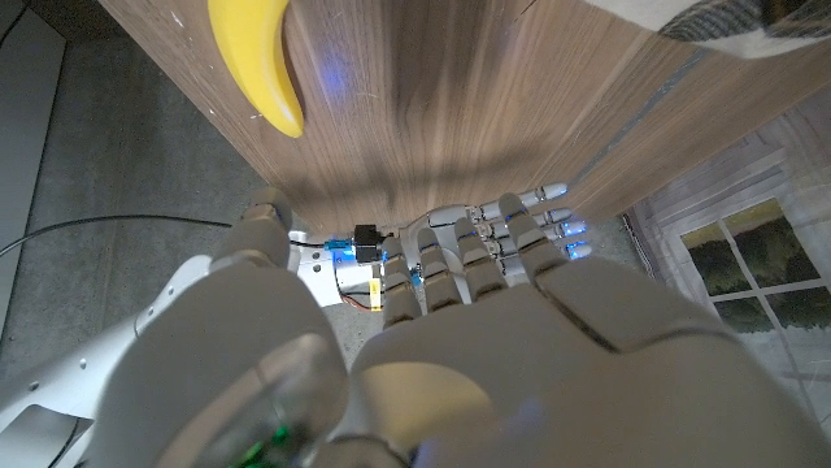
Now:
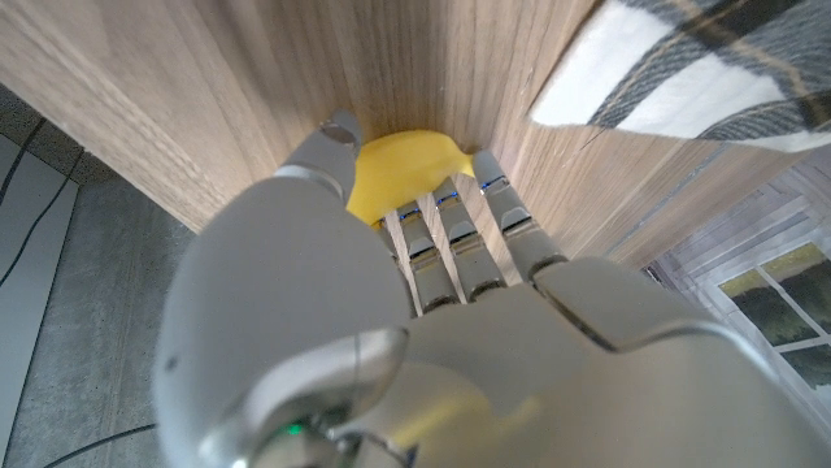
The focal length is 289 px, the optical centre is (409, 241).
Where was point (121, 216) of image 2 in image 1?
[110, 80]
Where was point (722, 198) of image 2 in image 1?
[702, 138]
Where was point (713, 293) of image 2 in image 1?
[674, 242]
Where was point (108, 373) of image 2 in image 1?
[102, 229]
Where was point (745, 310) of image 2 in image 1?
[697, 260]
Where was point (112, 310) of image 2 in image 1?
[104, 172]
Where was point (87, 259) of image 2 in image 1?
[78, 119]
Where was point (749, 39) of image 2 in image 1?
out of view
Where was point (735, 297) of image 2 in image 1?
[692, 248]
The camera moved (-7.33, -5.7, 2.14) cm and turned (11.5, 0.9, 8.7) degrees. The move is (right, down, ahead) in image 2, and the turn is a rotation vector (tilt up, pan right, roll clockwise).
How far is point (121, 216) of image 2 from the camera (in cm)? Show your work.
In image 1: (110, 80)
Lens distortion: small, but non-square pixels can throw off triangulation
Depth by eye ~ 99.7 cm
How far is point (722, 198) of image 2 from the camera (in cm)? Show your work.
In image 1: (702, 138)
Lens distortion: small, but non-square pixels can throw off triangulation
Depth by eye ~ 46.1 cm
